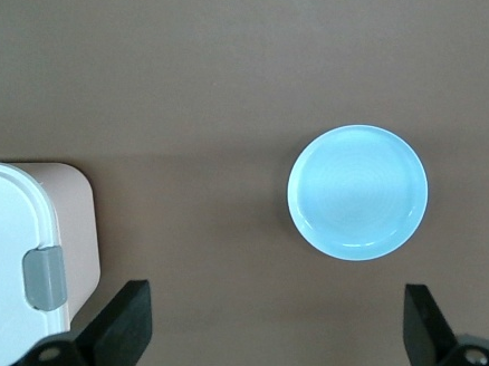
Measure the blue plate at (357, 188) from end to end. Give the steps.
True span ≈ 18.4 cm
Edges: (288, 193), (427, 193)
Apparent span = 427 − 288 = 139 px
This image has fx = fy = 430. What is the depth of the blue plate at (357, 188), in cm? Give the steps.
Distance = focal length × true span ÷ apparent span = 430 × 18.4 ÷ 139 = 56.9 cm
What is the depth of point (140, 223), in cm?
59.7
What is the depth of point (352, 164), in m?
0.586
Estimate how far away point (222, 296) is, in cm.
61.2
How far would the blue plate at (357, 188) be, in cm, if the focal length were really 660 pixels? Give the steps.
Distance = focal length × true span ÷ apparent span = 660 × 18.4 ÷ 139 = 87.4 cm
